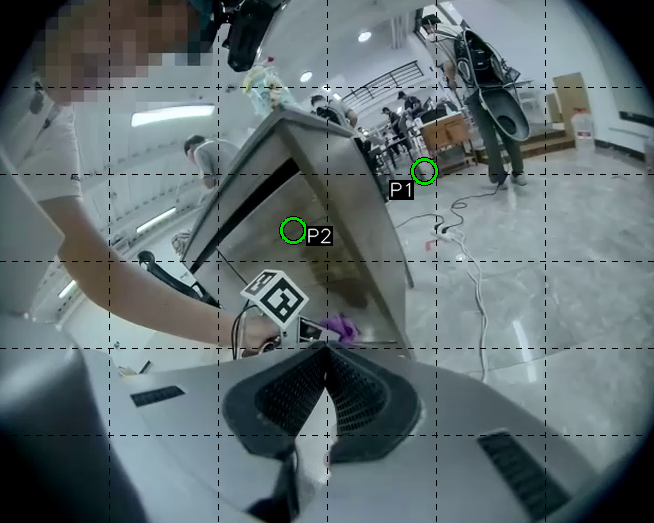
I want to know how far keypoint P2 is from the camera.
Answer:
28.4cm
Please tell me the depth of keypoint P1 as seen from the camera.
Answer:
199.2cm
